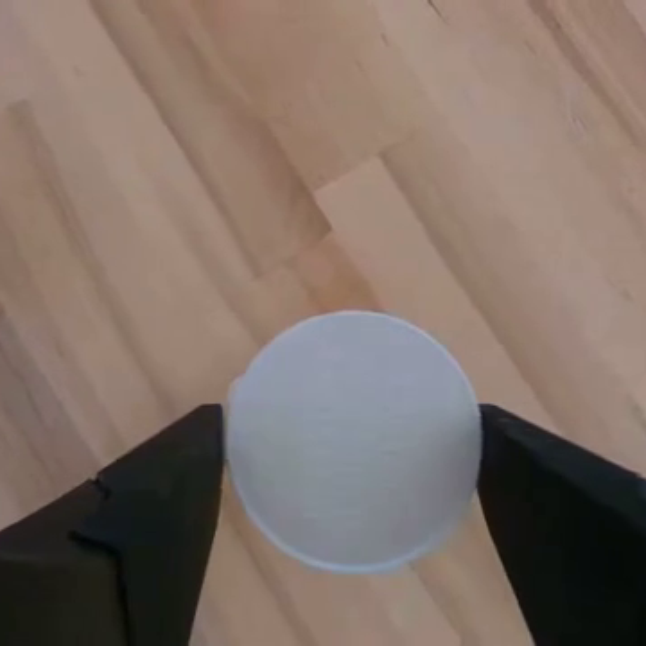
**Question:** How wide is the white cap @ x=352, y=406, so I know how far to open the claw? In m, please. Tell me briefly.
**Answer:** The true width of the white cap @ x=352, y=406 is 0.044m.

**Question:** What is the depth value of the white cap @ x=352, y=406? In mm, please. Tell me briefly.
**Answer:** The distance between the lens and the white cap @ x=352, y=406 is 100mm.

